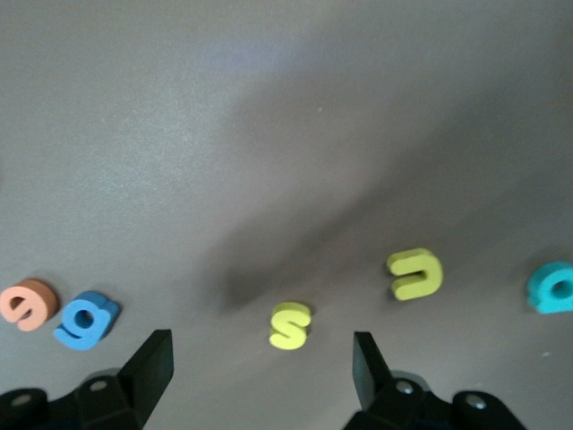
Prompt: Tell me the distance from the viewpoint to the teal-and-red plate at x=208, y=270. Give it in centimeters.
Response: Can't see any teal-and-red plate

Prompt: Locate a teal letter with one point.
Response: x=551, y=288

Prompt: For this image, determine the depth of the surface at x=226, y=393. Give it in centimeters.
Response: 20.4 centimetres

